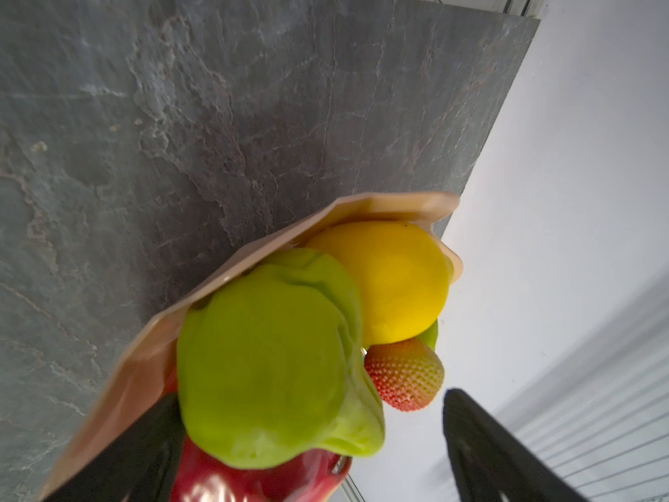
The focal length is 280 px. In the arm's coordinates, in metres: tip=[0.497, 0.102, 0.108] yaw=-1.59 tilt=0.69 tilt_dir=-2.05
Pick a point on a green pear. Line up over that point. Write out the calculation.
Green pear: at (268, 370)
Where the gripper would land: (199, 246)
Error right in the image ≈ -0.007 m (measured parallel to the ground, though from here the point appears right of the landing spot)
Error up in the image ≈ 0.025 m (measured parallel to the ground, though from here the point appears below the landing spot)
Image right, in the arm's axes = (cos(yaw), sin(yaw)) = (cos(-1.59), sin(-1.59)) = (-0.019, -1.000)
Image up, in the arm's axes = (-sin(yaw), cos(yaw)) = (1.000, -0.019)
Move = error right × image right + error up × image up = -0.007 × (-0.019, -1.000) + 0.025 × (1.000, -0.019) = (0.025, 0.007) m
Goal = tip + move = (0.497, 0.102) + (0.025, 0.007) = (0.522, 0.109) m
Length of the move = √(0.025² + 0.007²) = 0.026 m
Lined up already (within 0.02 m)? 0.026 ≥ 0.02, so no
